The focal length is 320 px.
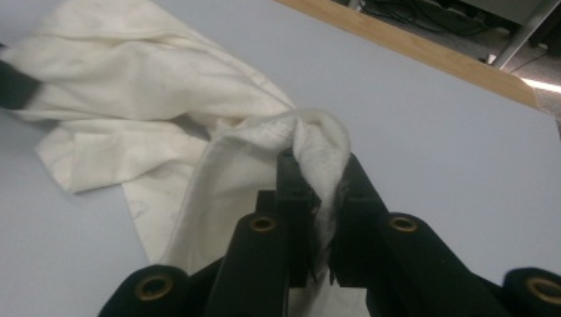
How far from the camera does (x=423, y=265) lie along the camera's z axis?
5.9cm

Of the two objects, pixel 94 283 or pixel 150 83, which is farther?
pixel 150 83

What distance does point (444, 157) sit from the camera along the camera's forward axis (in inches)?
10.69

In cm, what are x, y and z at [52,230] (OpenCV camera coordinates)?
(-13.0, 4.1, 18.3)

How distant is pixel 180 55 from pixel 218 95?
37mm

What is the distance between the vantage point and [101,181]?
202 mm

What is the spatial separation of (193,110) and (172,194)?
56mm

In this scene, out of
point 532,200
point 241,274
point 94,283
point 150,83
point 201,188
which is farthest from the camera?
point 532,200

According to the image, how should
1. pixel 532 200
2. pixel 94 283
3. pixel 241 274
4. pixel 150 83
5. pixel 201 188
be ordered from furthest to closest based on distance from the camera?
pixel 532 200
pixel 150 83
pixel 94 283
pixel 201 188
pixel 241 274

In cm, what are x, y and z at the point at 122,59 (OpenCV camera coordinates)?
(-9.5, -5.9, 19.3)

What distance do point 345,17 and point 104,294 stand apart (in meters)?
0.41

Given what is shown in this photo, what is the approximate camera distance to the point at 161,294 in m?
0.06

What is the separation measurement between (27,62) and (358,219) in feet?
0.72

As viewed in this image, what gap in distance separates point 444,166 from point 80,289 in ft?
0.87

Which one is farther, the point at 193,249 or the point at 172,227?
the point at 172,227

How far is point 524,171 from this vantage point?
27.9 centimetres

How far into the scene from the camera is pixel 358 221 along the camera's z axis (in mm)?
79

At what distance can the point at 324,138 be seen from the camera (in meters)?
0.10

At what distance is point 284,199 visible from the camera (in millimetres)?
81

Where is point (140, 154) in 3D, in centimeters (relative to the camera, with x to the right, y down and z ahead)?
(-8.8, -0.2, 20.3)

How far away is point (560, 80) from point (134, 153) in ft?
6.73

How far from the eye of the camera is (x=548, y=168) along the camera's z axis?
0.29 metres

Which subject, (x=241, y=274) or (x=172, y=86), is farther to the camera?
(x=172, y=86)
